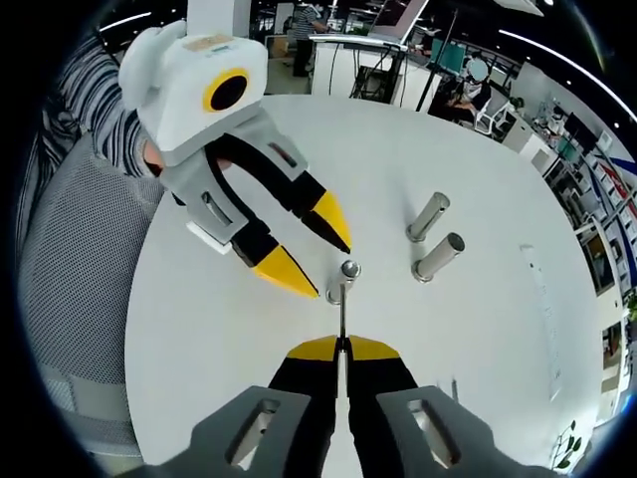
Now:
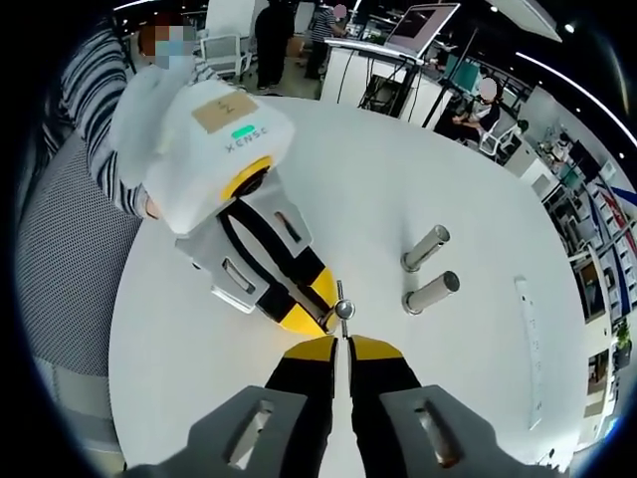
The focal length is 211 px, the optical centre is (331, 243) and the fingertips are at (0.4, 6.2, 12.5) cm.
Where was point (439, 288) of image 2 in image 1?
[445, 251]
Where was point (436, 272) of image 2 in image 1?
[440, 236]
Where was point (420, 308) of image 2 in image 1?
[430, 274]
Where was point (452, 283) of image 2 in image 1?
[457, 244]
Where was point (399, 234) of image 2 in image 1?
[401, 207]
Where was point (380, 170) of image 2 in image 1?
[376, 151]
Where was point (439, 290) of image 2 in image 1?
[445, 253]
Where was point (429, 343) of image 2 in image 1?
[442, 310]
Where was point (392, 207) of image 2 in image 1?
[391, 183]
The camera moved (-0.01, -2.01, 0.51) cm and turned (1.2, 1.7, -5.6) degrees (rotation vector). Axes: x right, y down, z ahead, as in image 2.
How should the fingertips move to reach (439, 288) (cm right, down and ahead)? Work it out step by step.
In image 1: (445, 251)
Lens distortion: too large to triangulate
Depth by eye ≈ 15.7 cm
Right of the camera ≈ 9.0 cm
Down from the camera ≈ 3.7 cm
Offset = (right, down, depth) − fingertips = (9.0, 3.7, 15.7) − (0.4, 6.2, 12.5) = (8.6, -2.5, 3.2) cm
Would closing now pinch that exact spot? no
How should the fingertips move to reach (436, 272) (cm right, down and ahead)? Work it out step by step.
In image 1: (440, 236)
Lens distortion: too large to triangulate
Depth by eye ≈ 23.3 cm
Right of the camera ≈ 12.8 cm
Down from the camera ≈ 3.5 cm
Offset = (right, down, depth) − fingertips = (12.8, 3.5, 23.3) − (0.4, 6.2, 12.5) = (12.4, -2.7, 10.8) cm
Would closing now pinch that exact spot? no
